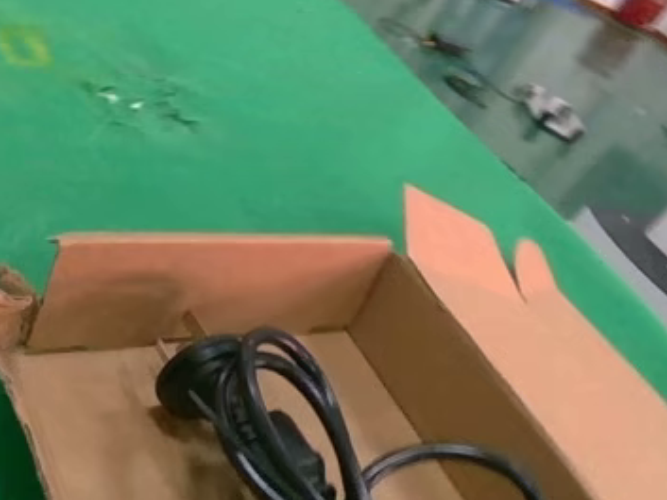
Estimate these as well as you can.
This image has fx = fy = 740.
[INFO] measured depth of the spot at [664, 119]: 5.2 m
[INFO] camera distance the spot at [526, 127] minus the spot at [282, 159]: 3.2 m
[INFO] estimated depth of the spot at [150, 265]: 0.3 m
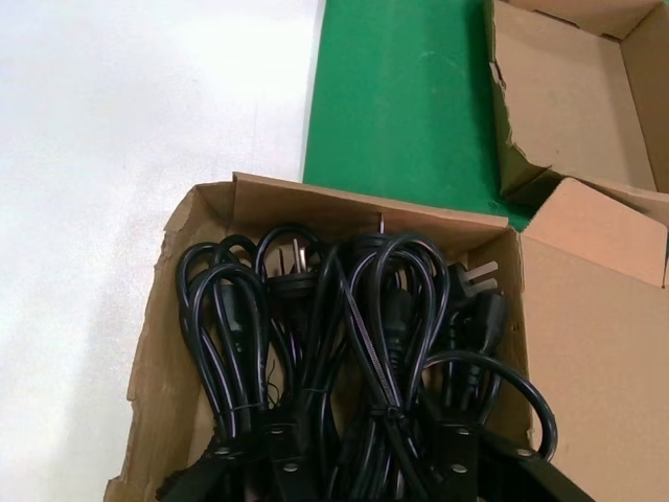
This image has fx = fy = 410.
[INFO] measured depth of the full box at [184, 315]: 0.2 m
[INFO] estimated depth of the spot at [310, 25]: 0.4 m
